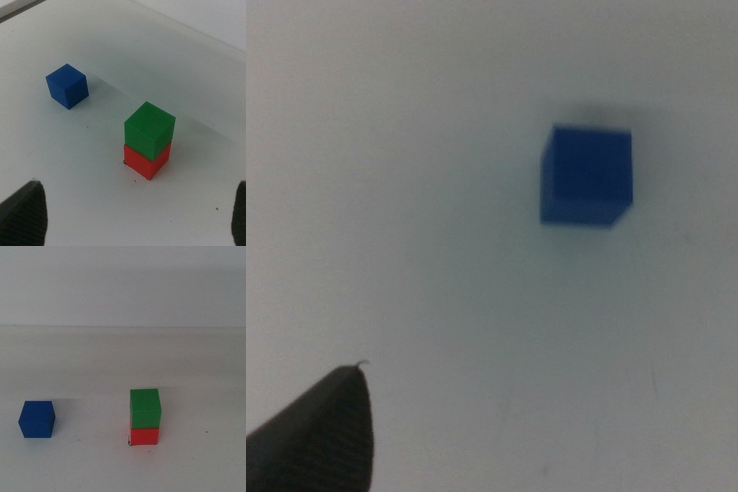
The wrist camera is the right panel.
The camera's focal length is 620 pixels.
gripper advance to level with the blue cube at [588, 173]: 274 mm.
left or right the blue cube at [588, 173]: Right.
